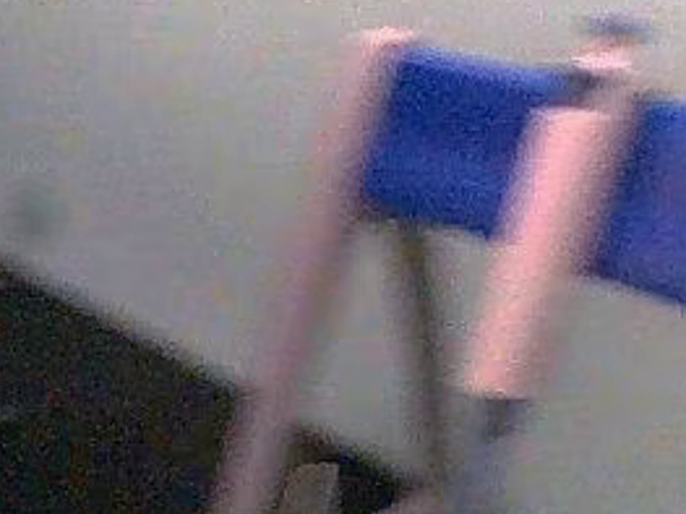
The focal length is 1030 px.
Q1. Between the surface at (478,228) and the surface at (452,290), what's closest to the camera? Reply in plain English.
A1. Out of the surface at (478,228) and the surface at (452,290), closest to the camera is the surface at (478,228).

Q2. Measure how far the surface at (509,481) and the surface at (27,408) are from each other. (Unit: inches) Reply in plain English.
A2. As the crow flies, the surface at (509,481) to the surface at (27,408) is 12.2 in.

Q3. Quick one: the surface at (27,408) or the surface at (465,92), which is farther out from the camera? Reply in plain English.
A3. Between the surface at (465,92) and the surface at (27,408), the object deeper in the scene is the surface at (27,408).

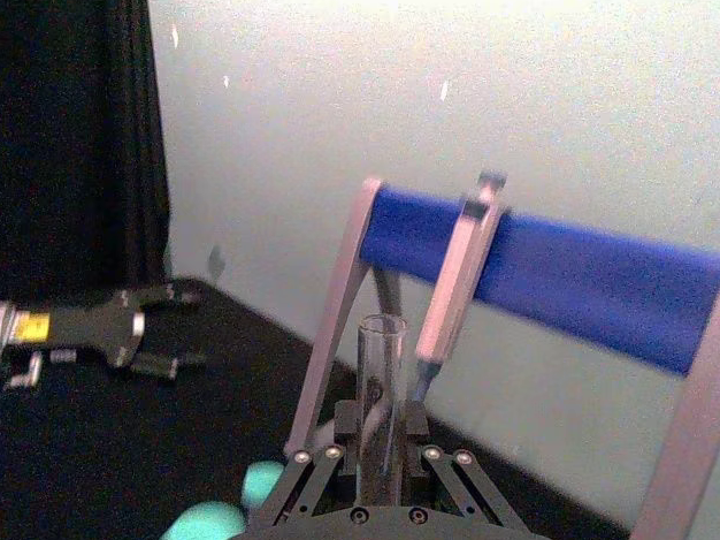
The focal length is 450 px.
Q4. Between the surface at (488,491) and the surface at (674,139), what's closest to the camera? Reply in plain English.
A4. Out of the surface at (488,491) and the surface at (674,139), closest to the camera is the surface at (488,491).

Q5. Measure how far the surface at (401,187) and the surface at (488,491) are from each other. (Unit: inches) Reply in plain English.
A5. As the crow flies, the surface at (401,187) to the surface at (488,491) is 16.9 in.

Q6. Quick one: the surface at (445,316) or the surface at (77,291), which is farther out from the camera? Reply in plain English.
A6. Between the surface at (77,291) and the surface at (445,316), the object deeper in the scene is the surface at (77,291).

